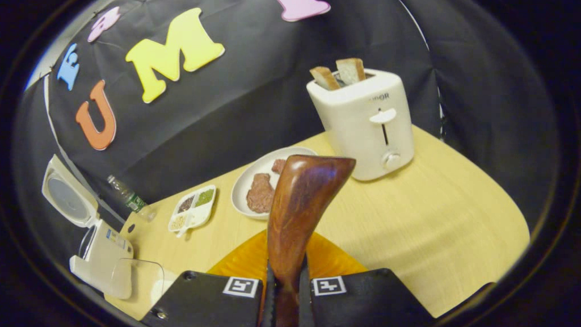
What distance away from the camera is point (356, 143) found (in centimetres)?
23.4

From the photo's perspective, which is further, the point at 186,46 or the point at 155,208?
the point at 155,208

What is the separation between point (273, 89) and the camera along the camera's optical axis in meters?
0.514

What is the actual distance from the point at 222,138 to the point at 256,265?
555 millimetres

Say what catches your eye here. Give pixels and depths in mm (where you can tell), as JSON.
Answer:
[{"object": "divided dish", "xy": [193, 208], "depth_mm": 415}, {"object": "wooden spoon", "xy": [300, 210], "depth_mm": 71}, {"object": "bottle", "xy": [128, 197]}]

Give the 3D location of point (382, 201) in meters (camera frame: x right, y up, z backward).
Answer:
(0.132, -0.062, -0.236)

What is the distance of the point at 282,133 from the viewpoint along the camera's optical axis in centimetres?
59.6

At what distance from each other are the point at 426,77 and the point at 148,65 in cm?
107.7

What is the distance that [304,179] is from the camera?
2.74 inches

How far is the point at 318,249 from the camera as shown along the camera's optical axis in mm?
103

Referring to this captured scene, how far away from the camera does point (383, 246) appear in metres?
0.180

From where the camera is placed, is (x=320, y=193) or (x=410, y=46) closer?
(x=320, y=193)

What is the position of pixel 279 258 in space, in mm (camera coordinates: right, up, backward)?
(-5, -51, -76)

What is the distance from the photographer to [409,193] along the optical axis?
221 millimetres

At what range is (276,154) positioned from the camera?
443 millimetres

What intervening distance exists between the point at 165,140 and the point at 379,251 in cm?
70.2

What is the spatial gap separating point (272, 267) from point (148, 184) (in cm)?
81.0

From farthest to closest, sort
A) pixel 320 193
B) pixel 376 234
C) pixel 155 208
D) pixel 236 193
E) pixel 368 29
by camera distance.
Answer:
pixel 155 208
pixel 368 29
pixel 236 193
pixel 376 234
pixel 320 193
